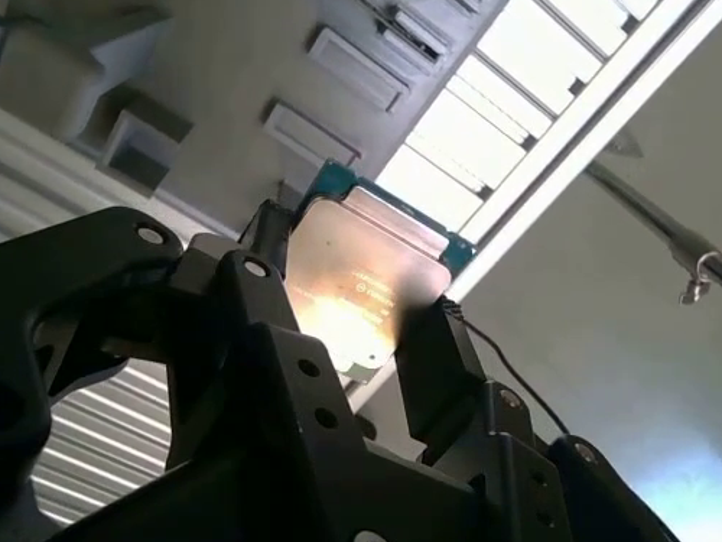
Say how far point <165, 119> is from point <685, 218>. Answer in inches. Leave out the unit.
51.8
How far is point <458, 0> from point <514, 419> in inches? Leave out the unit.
10.0
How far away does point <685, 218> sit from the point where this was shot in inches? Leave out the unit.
52.1
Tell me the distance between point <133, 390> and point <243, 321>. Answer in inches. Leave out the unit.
15.2
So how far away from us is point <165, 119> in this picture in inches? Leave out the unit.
12.4
